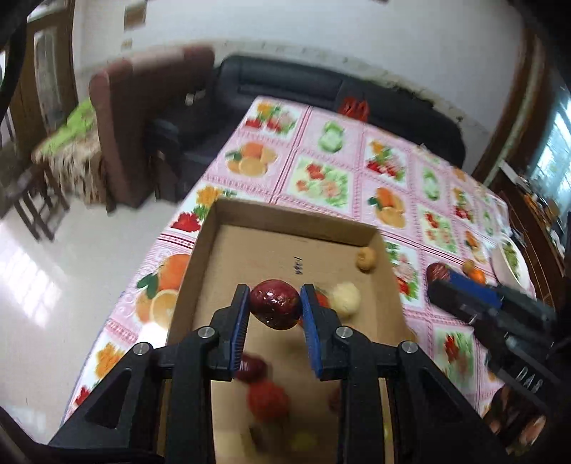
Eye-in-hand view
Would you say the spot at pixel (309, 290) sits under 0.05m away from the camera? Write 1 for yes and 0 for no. 0
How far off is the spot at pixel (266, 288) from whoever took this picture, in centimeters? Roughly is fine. About 11cm
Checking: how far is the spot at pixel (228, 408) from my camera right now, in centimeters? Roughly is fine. About 14cm
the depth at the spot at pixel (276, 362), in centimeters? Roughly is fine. About 17cm
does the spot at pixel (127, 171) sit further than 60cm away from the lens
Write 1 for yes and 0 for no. 1
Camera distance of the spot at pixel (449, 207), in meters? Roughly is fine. About 0.37m
